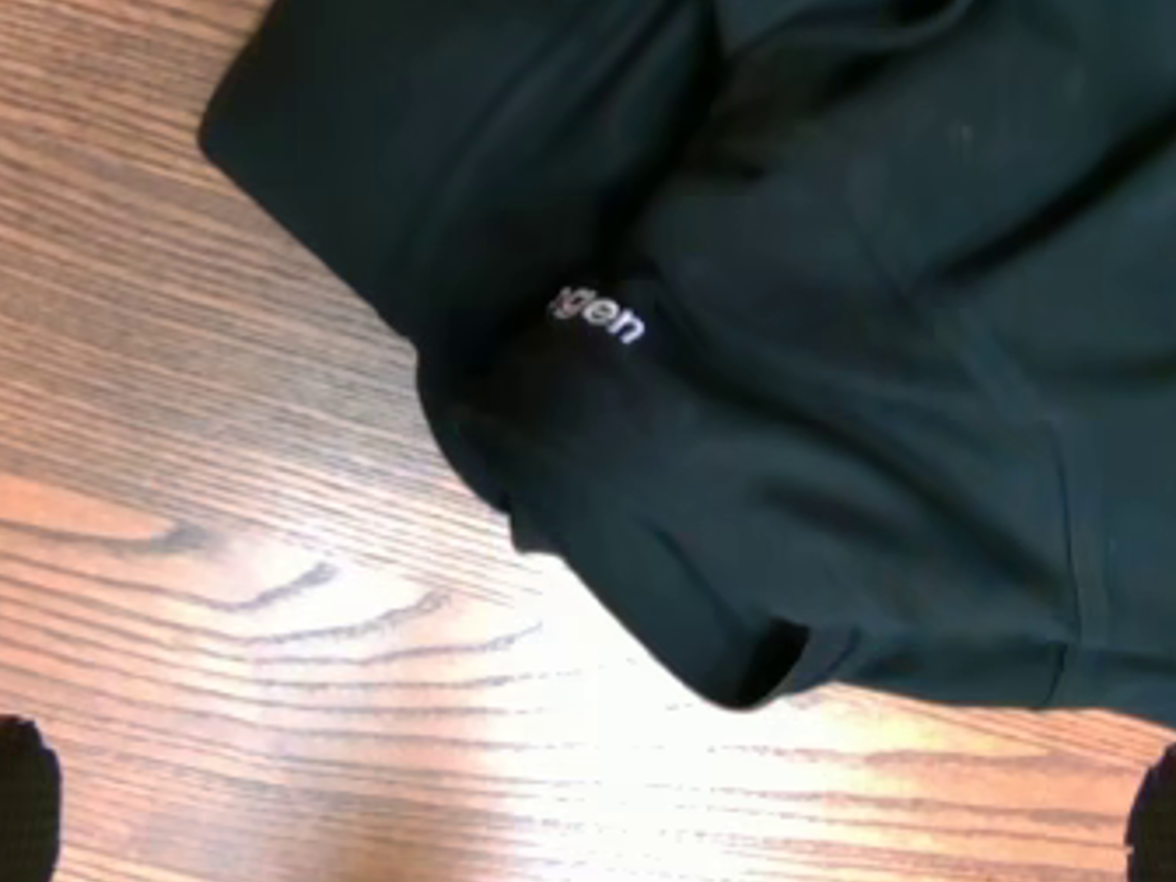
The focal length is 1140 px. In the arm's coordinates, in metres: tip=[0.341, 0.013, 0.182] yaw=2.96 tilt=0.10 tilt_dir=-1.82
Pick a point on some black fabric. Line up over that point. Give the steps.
Black fabric: at (1037, 358)
Going straight down, the gripper lands at: (594, 250)
Gap right in the image ≈ 0.107 m
Gap up in the image ≈ -0.024 m
Image right, in the arm's axes = (cos(yaw), sin(yaw)) = (cos(2.96), sin(2.96)) = (-0.984, 0.181)
Image up, in the arm's axes = (-sin(yaw), cos(yaw)) = (-0.181, -0.984)
Move = gap right × image right + gap up × image up = 0.107 × (-0.984, 0.181) + (-0.024) × (-0.181, -0.984) = (-0.101, 0.043) m
Target = tip + move = (0.341, 0.013) + (-0.101, 0.043) = (0.240, 0.056) m
Distance to move = √((-0.101)² + 0.043²) = 0.110 m
Lined up before the move (within 0.02 m)? 0.110 ≥ 0.02, so no
